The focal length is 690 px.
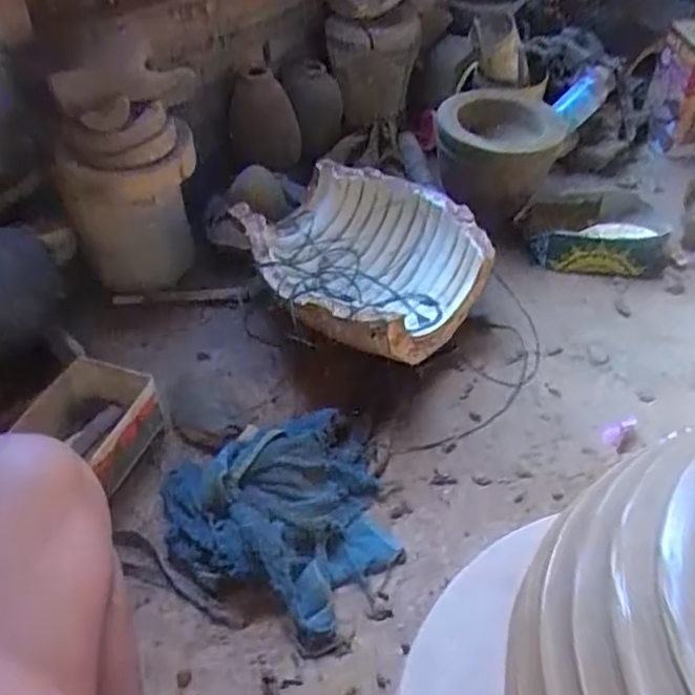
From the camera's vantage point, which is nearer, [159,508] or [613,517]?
[613,517]

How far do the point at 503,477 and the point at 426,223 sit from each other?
418 millimetres

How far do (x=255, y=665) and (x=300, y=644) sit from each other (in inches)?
2.11

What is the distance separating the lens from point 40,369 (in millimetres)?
908

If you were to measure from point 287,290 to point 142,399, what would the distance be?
0.780 feet

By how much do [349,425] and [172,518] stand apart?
251 mm

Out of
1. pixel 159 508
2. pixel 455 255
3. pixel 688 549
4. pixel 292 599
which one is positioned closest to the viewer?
pixel 688 549

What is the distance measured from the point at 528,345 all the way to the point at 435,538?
0.359m

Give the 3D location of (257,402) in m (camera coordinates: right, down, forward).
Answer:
(-0.130, 0.080, 1.002)

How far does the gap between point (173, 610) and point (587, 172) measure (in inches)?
43.79

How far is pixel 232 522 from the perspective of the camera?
790 mm

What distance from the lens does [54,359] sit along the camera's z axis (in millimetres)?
946

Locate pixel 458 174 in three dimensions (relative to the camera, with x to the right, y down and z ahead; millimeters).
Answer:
(224, -348, 1392)

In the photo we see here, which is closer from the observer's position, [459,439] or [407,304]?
[459,439]

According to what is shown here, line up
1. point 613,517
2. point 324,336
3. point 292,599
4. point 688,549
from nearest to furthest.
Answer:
1. point 688,549
2. point 613,517
3. point 292,599
4. point 324,336

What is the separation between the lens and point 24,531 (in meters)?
0.448

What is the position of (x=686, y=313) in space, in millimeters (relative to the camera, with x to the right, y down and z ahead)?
(542, -55, 1105)

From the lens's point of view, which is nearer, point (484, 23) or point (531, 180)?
point (531, 180)

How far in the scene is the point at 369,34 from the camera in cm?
129.7

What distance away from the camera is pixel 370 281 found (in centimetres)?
112.1

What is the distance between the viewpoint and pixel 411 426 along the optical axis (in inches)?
37.12

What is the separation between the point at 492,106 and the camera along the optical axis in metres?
1.149

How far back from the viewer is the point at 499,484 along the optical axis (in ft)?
2.940
